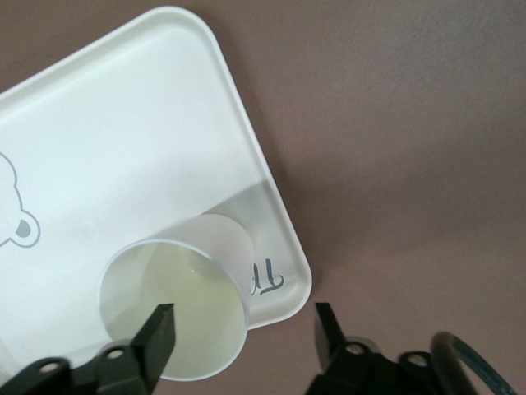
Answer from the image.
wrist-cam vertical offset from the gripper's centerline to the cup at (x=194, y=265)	Up 0.4 cm
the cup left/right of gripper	Left
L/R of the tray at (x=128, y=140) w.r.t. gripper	Left
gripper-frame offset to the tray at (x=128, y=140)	Left 8.3 cm / up 9.3 cm / forward 6.8 cm
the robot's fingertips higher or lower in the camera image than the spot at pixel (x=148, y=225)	Lower
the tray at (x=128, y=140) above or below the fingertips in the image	Above
